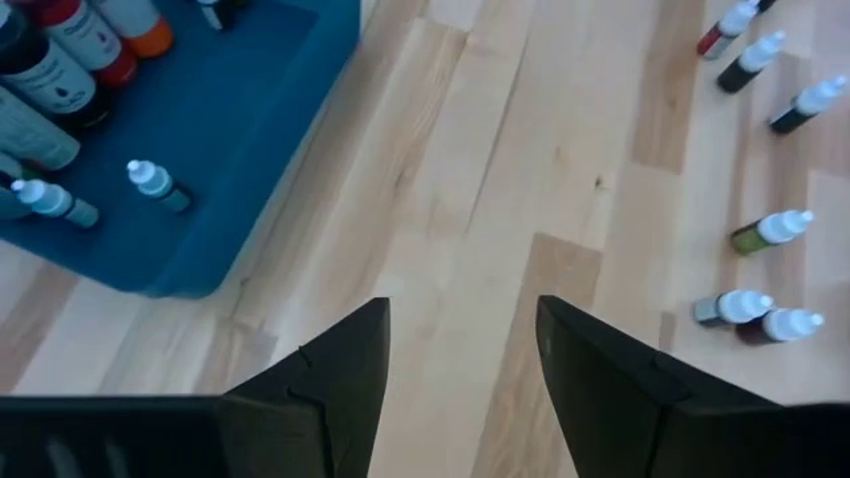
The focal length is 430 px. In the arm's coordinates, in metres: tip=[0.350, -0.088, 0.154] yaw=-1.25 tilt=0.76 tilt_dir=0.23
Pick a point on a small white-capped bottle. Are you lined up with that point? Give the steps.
Small white-capped bottle: at (733, 307)
Going straight down, the gripper lands at: (424, 379)
Error right in the picture ≈ 0.172 m
Error up in the picture ≈ 0.035 m
Picture right, in the arm's axes = (cos(yaw), sin(yaw)) = (cos(-1.25), sin(-1.25)) = (0.315, -0.949)
Picture up, in the arm's axes = (-sin(yaw), cos(yaw)) = (0.949, 0.315)
Move = error right × picture right + error up × picture up = 0.172 × (0.315, -0.949) + 0.035 × (0.949, 0.315) = (0.087, -0.152) m
Target = tip + move = (0.350, -0.088) + (0.087, -0.152) = (0.437, -0.240) m
Distance to move = √(0.087² + (-0.152)²) = 0.175 m
Lined up (within 0.02 m)? 0.175 ≥ 0.02, so no
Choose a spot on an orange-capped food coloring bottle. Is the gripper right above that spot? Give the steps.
Orange-capped food coloring bottle: at (137, 19)
Going straight down, the gripper lands at: (424, 379)
Error right in the picture ≈ -0.197 m
Error up in the picture ≈ 0.228 m
Picture right, in the arm's axes = (cos(yaw), sin(yaw)) = (cos(-1.25), sin(-1.25)) = (0.315, -0.949)
Picture up, in the arm's axes = (-sin(yaw), cos(yaw)) = (0.949, 0.315)
Move = error right × picture right + error up × picture up = -0.197 × (0.315, -0.949) + 0.228 × (0.949, 0.315) = (0.154, 0.259) m
Target = tip + move = (0.350, -0.088) + (0.154, 0.259) = (0.504, 0.171) m
Distance to move = √(0.154² + 0.259²) = 0.301 m
Lined up (within 0.02 m)? 0.301 ≥ 0.02, so no
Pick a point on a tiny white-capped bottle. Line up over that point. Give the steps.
Tiny white-capped bottle: at (154, 183)
Going straight down, the gripper lands at: (424, 379)
Error right in the picture ≈ -0.159 m
Error up in the picture ≈ 0.105 m
Picture right, in the arm's axes = (cos(yaw), sin(yaw)) = (cos(-1.25), sin(-1.25)) = (0.315, -0.949)
Picture up, in the arm's axes = (-sin(yaw), cos(yaw)) = (0.949, 0.315)
Move = error right × picture right + error up × picture up = -0.159 × (0.315, -0.949) + 0.105 × (0.949, 0.315) = (0.050, 0.184) m
Target = tip + move = (0.350, -0.088) + (0.050, 0.184) = (0.400, 0.096) m
Distance to move = √(0.050² + 0.184²) = 0.191 m
Lined up already (within 0.02 m)? 0.191 ≥ 0.02, so no
